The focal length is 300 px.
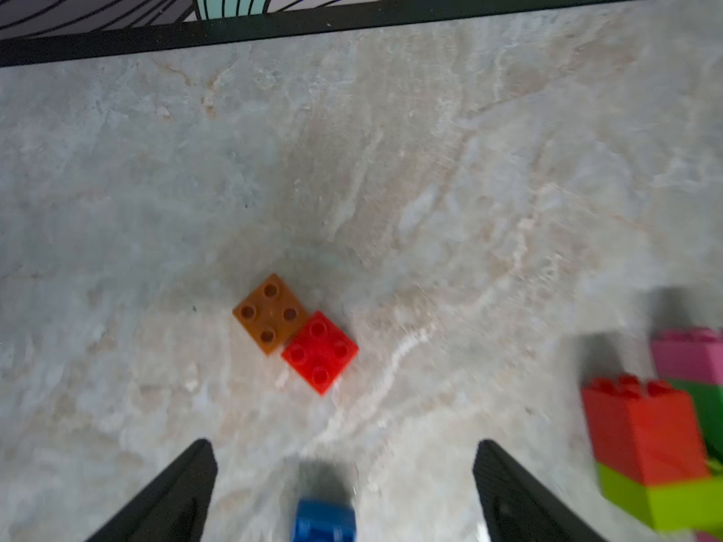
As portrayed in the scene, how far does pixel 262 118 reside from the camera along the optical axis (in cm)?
20.7

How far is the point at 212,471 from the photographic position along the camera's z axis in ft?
0.29

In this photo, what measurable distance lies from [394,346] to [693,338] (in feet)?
0.55

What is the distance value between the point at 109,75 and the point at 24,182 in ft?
0.29

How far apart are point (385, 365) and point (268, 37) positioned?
23.2cm

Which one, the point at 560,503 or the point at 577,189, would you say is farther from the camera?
the point at 577,189

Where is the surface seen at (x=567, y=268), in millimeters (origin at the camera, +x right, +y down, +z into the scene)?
(131, -2, 203)

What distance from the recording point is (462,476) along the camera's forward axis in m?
0.18

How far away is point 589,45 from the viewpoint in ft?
0.75

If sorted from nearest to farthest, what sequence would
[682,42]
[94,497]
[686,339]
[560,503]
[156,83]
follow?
1. [560,503]
2. [94,497]
3. [686,339]
4. [156,83]
5. [682,42]

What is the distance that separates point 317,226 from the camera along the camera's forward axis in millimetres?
197

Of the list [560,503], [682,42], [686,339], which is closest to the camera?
[560,503]

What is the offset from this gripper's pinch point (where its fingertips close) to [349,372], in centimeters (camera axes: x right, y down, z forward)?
(-0.2, 0.6, 8.9)

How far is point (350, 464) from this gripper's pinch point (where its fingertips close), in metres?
0.10

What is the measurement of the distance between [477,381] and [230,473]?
155mm

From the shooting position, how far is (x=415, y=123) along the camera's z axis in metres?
0.21

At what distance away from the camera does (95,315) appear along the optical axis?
0.18 meters

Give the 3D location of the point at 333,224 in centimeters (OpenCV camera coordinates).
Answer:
(-1.9, -2.8, 19.7)

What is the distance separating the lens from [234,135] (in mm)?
204

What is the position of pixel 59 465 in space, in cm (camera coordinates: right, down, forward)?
(-17.7, 10.7, 16.6)

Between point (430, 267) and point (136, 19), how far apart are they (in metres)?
0.27

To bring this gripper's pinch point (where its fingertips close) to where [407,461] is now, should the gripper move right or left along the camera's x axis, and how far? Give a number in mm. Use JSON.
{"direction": "right", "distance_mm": 32}

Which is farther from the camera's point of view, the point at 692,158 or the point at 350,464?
the point at 692,158

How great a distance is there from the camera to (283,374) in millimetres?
181

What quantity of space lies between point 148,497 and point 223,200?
16.5 cm

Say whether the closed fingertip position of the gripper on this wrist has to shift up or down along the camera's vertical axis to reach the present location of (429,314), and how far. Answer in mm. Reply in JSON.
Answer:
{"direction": "up", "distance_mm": 26}

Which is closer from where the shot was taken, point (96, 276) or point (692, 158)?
point (96, 276)
